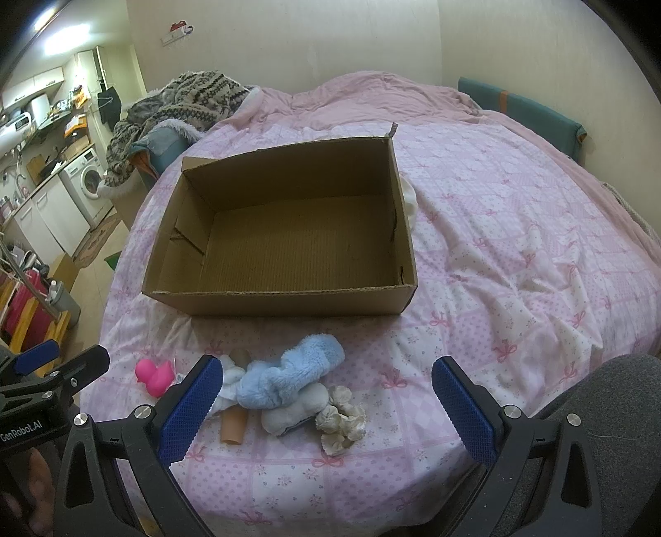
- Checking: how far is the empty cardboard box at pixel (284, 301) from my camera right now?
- 226 millimeters
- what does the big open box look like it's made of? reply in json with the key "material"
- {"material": "cardboard"}
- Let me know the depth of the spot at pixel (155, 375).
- 220 millimeters
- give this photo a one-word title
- tidying
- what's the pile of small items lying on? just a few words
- a bed with a pink patterned sheet
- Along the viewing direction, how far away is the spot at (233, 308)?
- 262 millimeters
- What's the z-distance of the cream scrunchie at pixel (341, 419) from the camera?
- 169 millimeters
